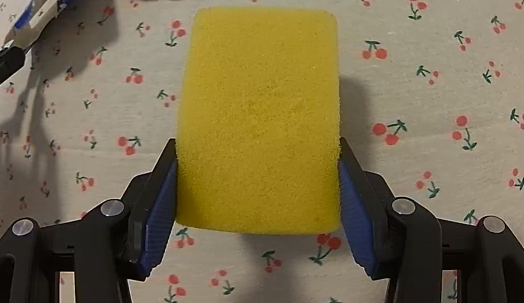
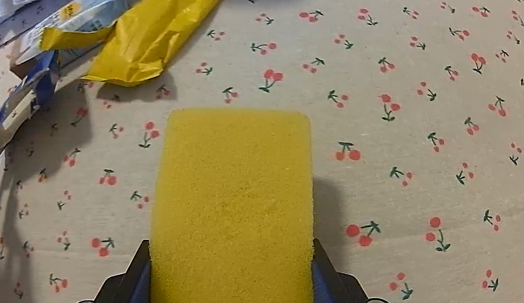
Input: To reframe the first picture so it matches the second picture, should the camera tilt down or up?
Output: up
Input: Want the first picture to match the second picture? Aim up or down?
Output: up
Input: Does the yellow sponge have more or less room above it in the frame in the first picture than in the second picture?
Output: less
